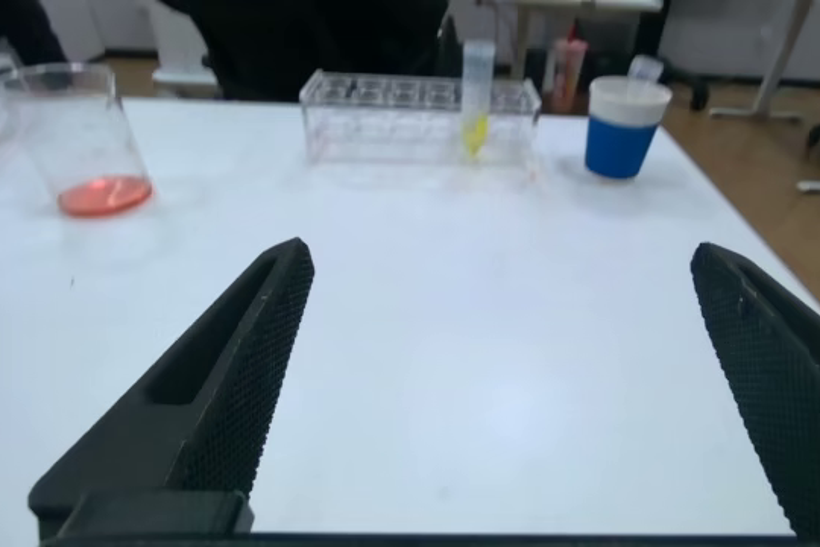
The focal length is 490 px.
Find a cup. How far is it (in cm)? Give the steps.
Location: (629, 101)
Opposite edges: (614, 176), (633, 79)
Apparent size = sqrt((633 - 614)^2 + (176 - 79)^2) = 99 px
Physical size: about 10.1 cm
Distance = focal length * physical size / apparent size = 490 * 10.1 / 99 = 50.0 cm
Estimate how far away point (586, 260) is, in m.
0.412
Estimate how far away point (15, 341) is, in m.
0.310
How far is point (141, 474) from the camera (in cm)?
7.0
